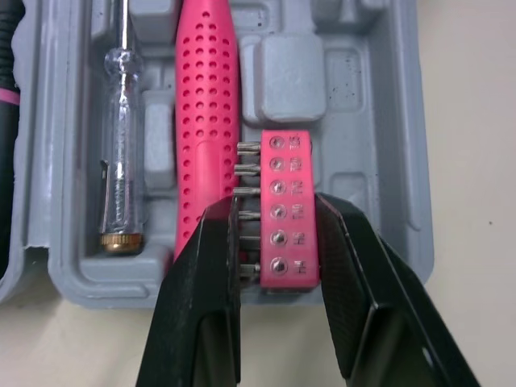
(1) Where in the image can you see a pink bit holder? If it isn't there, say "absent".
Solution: (286, 210)
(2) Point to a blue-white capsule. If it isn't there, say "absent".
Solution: absent
